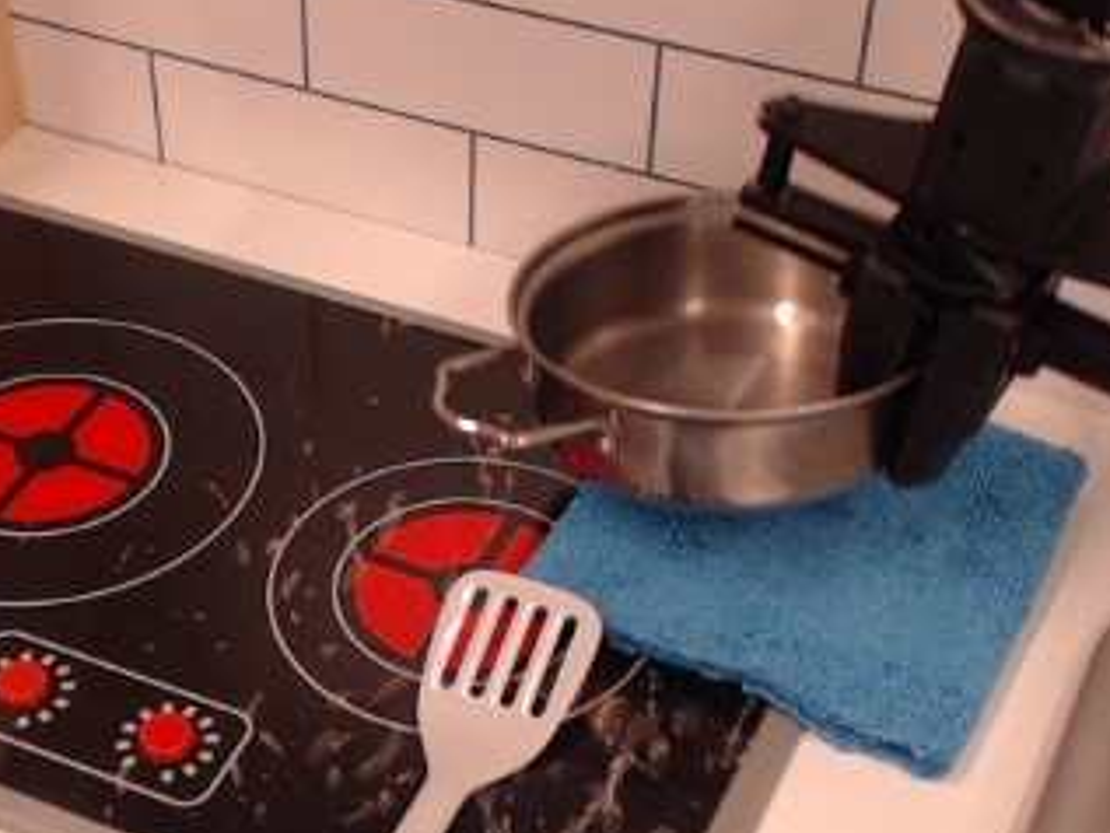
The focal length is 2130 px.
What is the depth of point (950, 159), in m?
0.412
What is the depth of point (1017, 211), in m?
0.411
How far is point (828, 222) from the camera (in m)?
0.444
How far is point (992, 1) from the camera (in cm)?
38.6
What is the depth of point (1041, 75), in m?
0.392
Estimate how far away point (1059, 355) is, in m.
0.431
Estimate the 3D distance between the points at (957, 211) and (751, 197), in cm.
4.9
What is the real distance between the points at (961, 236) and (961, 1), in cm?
4.7
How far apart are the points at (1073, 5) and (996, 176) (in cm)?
3.8
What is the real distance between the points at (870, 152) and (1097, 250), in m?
0.049
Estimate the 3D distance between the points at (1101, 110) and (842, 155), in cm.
5.3
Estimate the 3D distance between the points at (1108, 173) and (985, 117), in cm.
4.7
